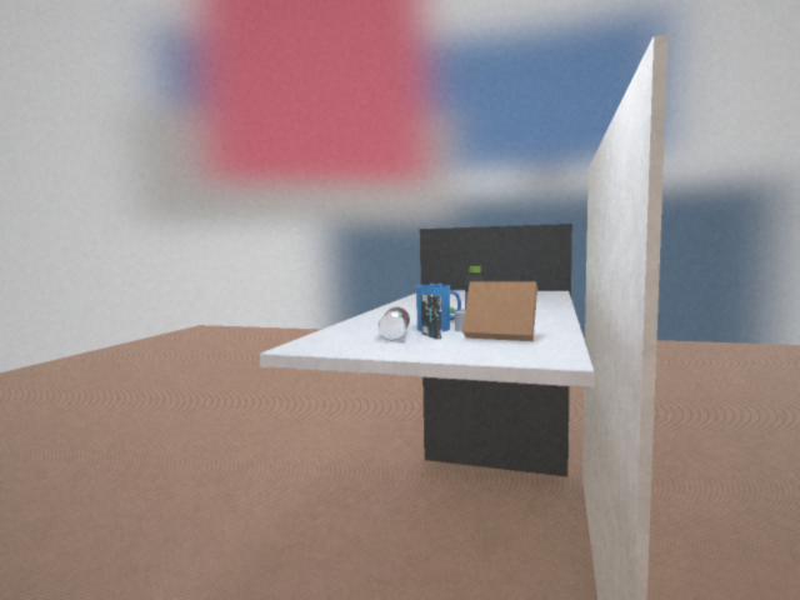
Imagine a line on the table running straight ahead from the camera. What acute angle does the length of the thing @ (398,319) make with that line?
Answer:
Approximately 6 deg.
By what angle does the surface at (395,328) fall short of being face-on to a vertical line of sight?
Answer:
Approximately 90 deg.
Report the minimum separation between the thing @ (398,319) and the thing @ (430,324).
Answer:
Approximately 3.2cm.
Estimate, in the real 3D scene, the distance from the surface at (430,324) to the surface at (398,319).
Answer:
Approximately 8.6cm.
